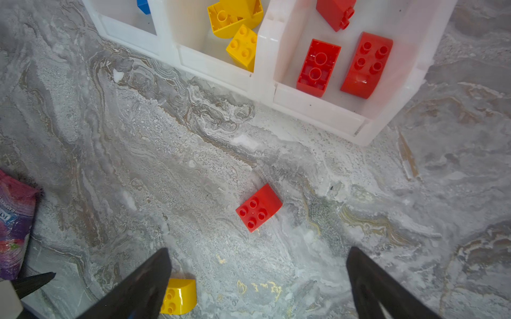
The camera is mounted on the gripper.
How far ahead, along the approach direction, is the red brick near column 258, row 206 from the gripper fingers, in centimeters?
10.3 centimeters
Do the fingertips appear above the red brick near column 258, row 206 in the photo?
no
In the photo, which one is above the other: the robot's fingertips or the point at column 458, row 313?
the robot's fingertips
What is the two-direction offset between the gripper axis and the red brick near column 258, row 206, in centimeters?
right 0.4 centimeters; down 5.9 centimeters
